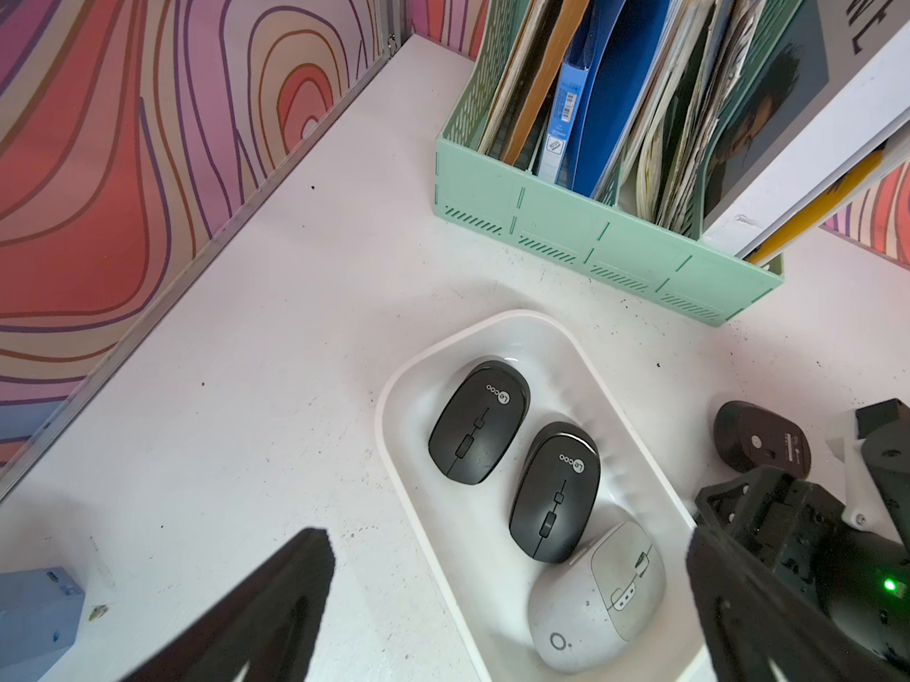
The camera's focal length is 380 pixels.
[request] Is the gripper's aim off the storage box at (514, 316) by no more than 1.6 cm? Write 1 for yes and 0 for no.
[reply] 0
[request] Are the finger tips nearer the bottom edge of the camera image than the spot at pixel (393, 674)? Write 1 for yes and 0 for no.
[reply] 0
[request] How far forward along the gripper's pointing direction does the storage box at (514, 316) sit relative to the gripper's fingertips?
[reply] 22.1 cm
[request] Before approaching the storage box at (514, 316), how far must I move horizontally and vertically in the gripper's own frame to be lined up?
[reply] 0.6 cm right, then 3.9 cm down
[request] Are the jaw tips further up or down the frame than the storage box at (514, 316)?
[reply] down
